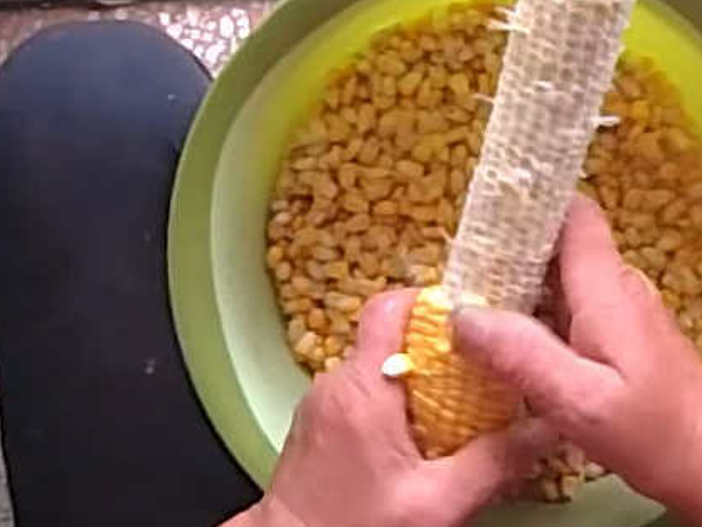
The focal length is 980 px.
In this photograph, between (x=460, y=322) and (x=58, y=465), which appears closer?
(x=460, y=322)

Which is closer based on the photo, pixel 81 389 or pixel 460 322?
pixel 460 322

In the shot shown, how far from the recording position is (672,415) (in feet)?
1.069

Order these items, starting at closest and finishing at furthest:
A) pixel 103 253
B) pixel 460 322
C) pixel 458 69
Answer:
pixel 460 322, pixel 103 253, pixel 458 69

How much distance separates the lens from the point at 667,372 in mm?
331

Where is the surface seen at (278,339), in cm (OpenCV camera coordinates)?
(-3.4, 3.6, 46.5)

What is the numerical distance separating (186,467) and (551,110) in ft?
0.692

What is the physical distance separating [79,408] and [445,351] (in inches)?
6.07

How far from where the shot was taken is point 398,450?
0.364 metres

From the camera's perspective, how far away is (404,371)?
0.372 m

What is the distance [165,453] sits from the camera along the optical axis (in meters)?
0.413

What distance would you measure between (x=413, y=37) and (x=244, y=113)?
0.088m

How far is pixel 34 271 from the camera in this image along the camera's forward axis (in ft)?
1.347

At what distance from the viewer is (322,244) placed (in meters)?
0.465

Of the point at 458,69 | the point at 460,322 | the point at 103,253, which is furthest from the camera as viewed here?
the point at 458,69

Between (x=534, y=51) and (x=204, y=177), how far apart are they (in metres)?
0.148

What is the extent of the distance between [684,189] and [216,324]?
22.3 centimetres

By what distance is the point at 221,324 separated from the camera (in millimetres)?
424

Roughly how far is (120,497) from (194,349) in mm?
67

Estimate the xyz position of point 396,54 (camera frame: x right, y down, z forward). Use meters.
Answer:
(0.021, -0.094, 0.440)

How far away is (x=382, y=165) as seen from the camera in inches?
17.85

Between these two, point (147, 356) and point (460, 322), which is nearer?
point (460, 322)

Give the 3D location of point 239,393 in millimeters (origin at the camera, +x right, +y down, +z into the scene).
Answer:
(-47, 56, 425)
